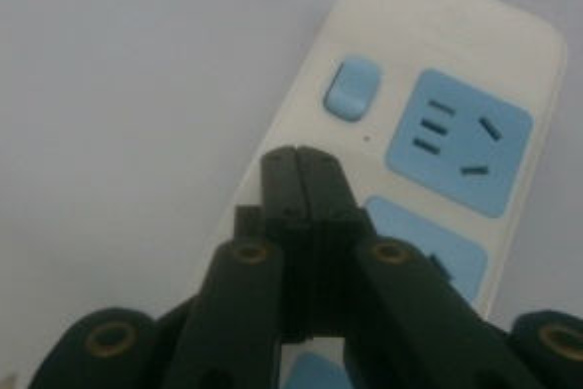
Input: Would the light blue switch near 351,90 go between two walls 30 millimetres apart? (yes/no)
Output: Yes.
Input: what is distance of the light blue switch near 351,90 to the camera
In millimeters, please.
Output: 124
